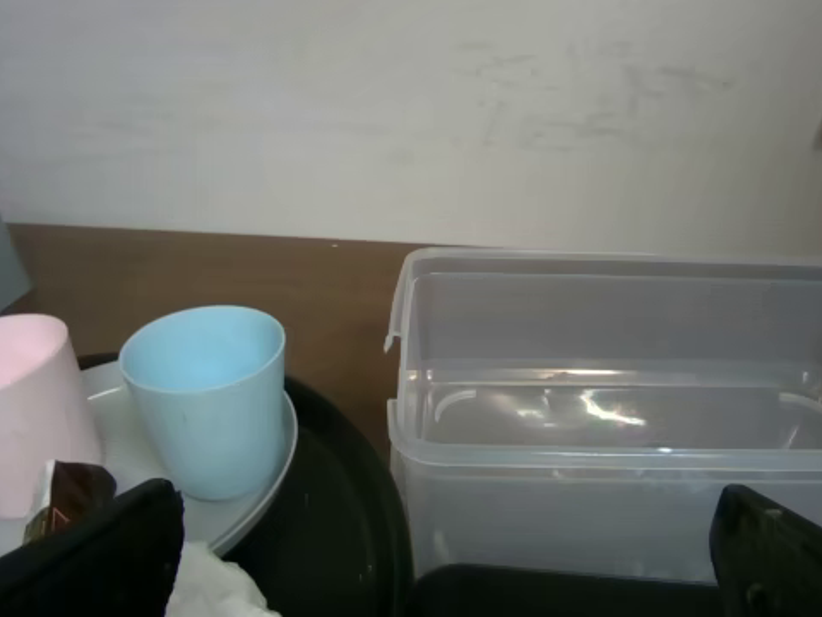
Query: Suppose the picture were reflected as in a mirror. Where would the blue cup sit relative to the gripper, left or right?
[A] right [B] left
Result: [A] right
Query: Which side of the blue cup would you tap to send it toward the middle of the picture, left or right?
[A] right [B] left
Result: [B] left
Query: After a quarter turn to the left, which edge would the white napkin at <214, 592> be closer to, the bottom or top?
[A] top [B] bottom
Result: [B] bottom
